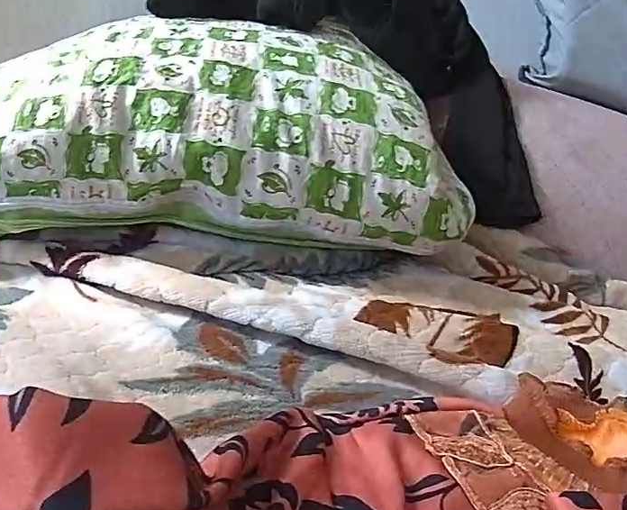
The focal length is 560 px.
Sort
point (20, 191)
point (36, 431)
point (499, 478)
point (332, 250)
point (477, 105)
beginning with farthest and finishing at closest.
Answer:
1. point (477, 105)
2. point (332, 250)
3. point (20, 191)
4. point (499, 478)
5. point (36, 431)

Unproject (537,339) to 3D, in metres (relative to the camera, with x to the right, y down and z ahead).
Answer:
(0.174, 0.055, 0.399)

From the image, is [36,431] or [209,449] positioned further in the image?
[209,449]

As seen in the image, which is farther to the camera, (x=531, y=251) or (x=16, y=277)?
(x=531, y=251)

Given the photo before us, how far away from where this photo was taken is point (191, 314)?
0.382 metres

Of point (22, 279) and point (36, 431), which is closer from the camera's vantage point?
point (36, 431)

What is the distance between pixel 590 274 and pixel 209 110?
40.6cm

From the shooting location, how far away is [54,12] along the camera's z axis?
85.6cm

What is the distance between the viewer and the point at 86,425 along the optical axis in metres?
0.172

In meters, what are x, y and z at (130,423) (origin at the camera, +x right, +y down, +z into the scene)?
(-0.065, 0.060, 0.183)

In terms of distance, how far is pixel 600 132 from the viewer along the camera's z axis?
22.42 inches

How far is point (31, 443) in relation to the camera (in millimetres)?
162

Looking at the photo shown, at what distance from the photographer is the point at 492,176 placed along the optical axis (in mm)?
538

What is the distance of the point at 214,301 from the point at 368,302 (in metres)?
0.117

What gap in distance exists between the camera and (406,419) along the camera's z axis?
0.971 ft

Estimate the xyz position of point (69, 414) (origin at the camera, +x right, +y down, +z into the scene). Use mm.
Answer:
(-84, 53, 171)

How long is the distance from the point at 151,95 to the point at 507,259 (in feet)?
1.190

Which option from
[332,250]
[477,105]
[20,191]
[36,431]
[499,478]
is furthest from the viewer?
[477,105]

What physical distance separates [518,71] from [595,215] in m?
0.315

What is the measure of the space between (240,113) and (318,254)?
0.468 feet

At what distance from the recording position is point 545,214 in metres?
0.544

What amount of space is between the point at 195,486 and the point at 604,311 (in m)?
0.477

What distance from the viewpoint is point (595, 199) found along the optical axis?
541 millimetres
